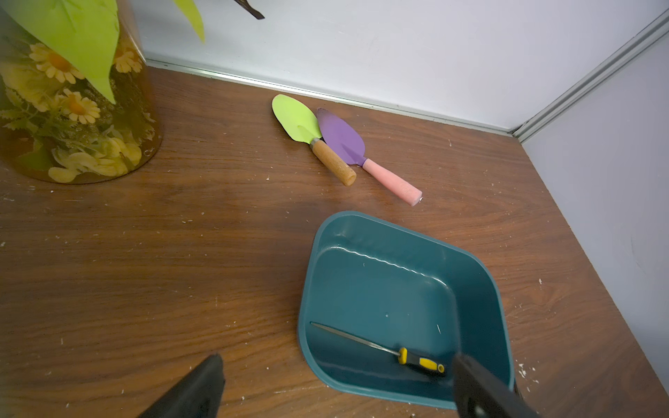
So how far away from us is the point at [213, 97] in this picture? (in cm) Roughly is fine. It's about 35 cm away.
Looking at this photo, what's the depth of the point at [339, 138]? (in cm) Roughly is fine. About 39 cm.
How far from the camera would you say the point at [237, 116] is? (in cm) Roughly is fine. That's 35 cm.
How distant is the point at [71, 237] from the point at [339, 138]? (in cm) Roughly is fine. Approximately 34 cm.
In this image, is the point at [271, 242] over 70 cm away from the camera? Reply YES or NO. NO
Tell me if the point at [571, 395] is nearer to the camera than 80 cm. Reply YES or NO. YES
